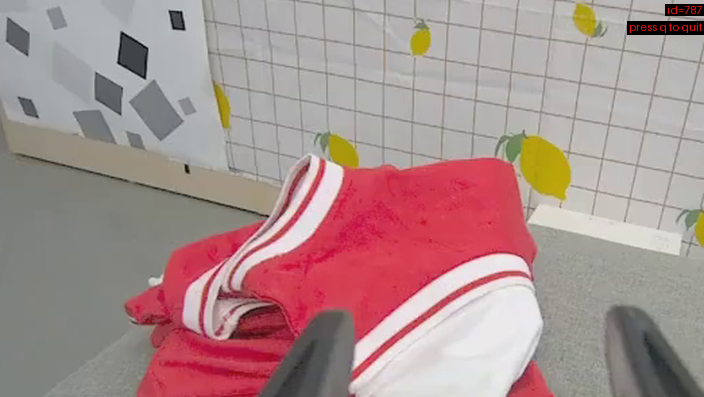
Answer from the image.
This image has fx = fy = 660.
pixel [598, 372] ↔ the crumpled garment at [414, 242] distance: 11.4 cm.
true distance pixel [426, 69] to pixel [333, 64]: 15.7 cm.
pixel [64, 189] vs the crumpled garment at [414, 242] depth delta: 111.1 cm.
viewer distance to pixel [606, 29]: 85.6 cm.
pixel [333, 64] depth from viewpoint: 107.6 cm.
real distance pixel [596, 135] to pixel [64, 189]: 106.3 cm.
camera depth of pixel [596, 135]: 91.5 cm.
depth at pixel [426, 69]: 100.3 cm.
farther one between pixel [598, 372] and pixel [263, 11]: Pixel [263, 11].
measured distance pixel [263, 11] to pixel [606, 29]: 52.9 cm.
